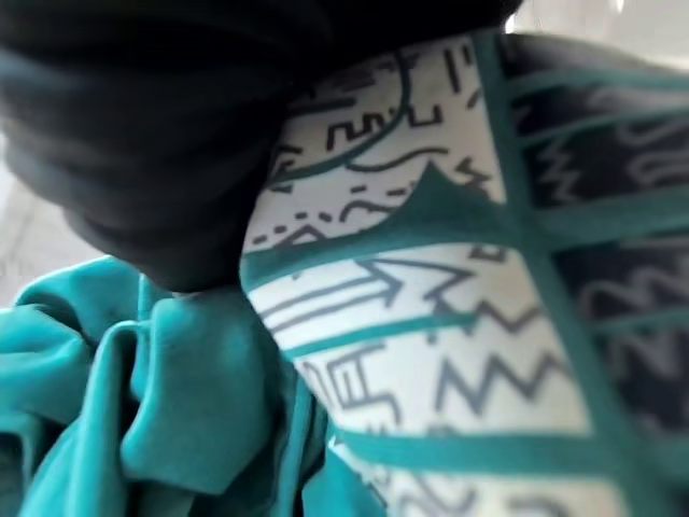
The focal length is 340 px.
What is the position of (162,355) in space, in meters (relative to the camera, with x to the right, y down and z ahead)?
(-0.035, 0.017, 0.071)

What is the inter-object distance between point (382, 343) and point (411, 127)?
1.53 inches

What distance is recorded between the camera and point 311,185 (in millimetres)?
65

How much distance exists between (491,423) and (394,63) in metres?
0.065

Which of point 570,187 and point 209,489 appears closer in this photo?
point 570,187

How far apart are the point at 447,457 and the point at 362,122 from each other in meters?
0.058

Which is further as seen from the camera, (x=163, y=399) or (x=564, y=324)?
(x=163, y=399)

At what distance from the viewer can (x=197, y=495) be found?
0.239ft

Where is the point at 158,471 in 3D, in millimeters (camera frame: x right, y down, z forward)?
(-35, 40, 69)

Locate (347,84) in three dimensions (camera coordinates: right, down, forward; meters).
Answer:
(0.004, -0.038, 0.068)

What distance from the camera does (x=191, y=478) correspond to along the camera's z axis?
0.070 metres

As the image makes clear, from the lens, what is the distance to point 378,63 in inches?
2.66

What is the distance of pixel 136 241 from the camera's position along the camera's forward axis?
71 mm

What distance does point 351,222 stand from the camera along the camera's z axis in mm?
60

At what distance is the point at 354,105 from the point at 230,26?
0.026 metres

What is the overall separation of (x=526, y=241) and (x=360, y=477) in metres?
0.055

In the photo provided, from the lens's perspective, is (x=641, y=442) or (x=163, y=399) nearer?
(x=641, y=442)

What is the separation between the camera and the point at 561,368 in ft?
0.143

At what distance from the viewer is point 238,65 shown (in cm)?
5.5

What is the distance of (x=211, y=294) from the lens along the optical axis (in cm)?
8.0
